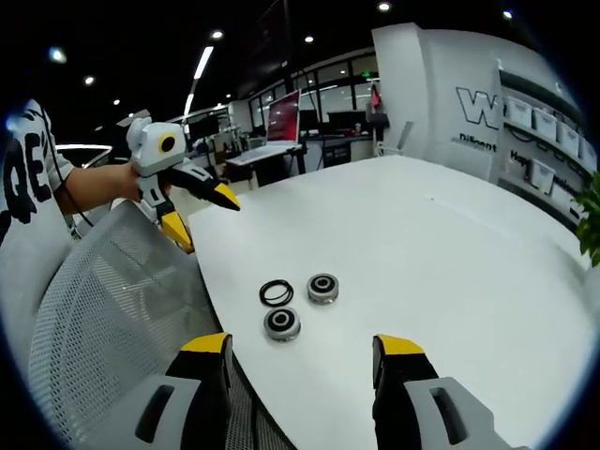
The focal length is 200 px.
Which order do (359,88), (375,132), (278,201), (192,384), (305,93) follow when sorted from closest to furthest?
1. (192,384)
2. (278,201)
3. (375,132)
4. (359,88)
5. (305,93)

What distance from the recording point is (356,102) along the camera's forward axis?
266.8cm

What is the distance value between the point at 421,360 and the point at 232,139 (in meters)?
3.862

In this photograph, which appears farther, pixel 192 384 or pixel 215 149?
pixel 215 149

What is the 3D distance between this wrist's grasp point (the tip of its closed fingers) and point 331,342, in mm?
97

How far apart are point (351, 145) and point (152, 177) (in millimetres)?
2134

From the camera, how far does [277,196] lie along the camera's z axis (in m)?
0.576

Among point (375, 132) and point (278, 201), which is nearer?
point (278, 201)

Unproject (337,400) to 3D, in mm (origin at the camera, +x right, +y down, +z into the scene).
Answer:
(34, 158, 141)

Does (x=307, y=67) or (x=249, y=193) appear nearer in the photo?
(x=249, y=193)

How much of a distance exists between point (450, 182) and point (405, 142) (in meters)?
1.545

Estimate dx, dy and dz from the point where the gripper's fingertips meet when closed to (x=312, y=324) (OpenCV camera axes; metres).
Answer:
(0.008, 0.043, 0.097)

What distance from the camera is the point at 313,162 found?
1933 mm

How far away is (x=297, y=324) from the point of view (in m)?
0.208

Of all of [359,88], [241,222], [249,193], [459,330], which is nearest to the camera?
[459,330]

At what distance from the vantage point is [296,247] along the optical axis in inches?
13.97

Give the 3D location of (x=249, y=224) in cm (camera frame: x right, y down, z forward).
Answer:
(-12.2, -3.0, 44.8)

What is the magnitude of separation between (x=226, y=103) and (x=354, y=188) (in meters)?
4.718

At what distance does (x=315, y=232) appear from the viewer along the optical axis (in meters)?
0.390

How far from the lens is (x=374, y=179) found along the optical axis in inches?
25.36

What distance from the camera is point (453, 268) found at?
25.9cm

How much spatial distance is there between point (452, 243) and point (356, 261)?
212mm

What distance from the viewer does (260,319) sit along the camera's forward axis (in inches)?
9.29

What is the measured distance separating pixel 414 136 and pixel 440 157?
14.50 inches

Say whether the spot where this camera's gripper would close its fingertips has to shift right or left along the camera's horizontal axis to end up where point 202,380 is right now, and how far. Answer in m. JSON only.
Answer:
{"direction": "left", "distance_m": 0.044}

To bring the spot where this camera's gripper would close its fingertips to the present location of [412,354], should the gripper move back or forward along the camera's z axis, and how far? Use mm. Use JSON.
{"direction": "back", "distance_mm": 55}

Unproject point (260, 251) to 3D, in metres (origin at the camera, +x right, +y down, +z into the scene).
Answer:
(-0.077, 0.026, 0.356)
